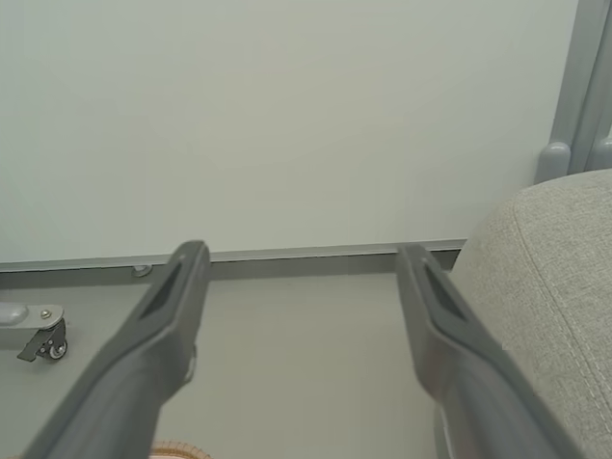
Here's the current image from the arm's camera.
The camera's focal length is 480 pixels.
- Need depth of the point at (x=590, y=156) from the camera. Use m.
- around 0.634 metres
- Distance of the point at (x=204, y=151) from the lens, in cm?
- around 64.8 centimetres
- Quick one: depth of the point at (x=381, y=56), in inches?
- around 22.3 inches
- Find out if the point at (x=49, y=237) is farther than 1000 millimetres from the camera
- no
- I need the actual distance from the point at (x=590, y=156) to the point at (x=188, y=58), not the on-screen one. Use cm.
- around 54.1 centimetres
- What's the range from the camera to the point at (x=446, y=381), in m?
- around 0.081 metres
